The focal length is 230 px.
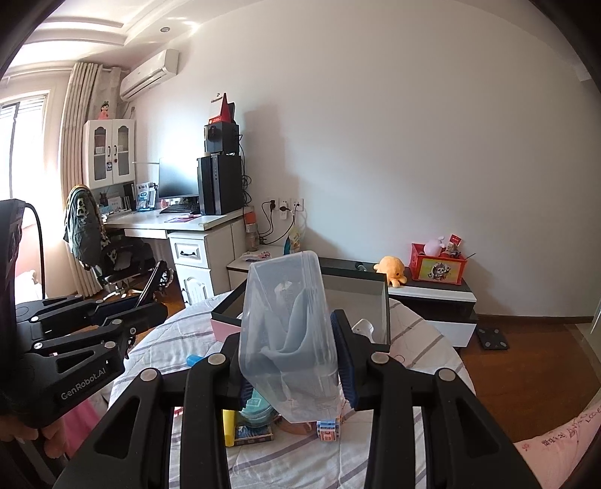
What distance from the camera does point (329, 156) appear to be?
4.410 ft

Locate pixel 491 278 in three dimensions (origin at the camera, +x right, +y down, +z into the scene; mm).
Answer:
(1403, 145, 1220)

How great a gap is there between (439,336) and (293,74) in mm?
1651

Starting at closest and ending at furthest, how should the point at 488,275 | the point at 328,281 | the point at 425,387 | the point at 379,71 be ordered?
the point at 425,387 → the point at 328,281 → the point at 379,71 → the point at 488,275

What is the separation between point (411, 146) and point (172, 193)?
175.9cm

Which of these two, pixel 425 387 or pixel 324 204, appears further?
pixel 324 204

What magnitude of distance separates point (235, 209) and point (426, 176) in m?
1.244

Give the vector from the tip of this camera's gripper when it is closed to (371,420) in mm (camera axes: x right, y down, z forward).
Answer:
(90, 160, 90)

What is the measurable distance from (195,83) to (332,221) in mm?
1660

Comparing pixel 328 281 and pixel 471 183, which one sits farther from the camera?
pixel 471 183

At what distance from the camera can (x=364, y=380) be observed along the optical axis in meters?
0.066

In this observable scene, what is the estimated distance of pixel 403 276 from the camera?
3.900ft

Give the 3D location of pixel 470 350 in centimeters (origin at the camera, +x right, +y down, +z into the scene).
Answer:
(113.0, 59.7, 109.9)

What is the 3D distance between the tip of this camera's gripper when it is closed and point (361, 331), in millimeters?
224

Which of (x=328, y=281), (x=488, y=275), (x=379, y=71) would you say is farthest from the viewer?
(x=488, y=275)

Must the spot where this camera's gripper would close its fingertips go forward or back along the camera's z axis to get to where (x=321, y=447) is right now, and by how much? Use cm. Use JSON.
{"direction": "forward", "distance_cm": 6.3}

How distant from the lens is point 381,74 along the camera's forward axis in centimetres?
105.0

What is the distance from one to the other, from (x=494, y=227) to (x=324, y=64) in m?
1.561

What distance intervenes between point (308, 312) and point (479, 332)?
180.4 centimetres

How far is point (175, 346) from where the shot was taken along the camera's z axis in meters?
0.338

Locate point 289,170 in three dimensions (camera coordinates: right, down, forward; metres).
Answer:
(-0.045, -0.576, 1.451)

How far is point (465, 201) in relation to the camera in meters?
1.152

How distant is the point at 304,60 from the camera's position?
3.766 ft

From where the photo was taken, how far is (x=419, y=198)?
1.253 meters

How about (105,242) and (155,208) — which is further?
(155,208)

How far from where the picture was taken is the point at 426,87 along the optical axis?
3.236 ft

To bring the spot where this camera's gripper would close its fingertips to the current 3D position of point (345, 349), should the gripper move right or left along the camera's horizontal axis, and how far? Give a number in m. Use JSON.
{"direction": "right", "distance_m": 0.017}
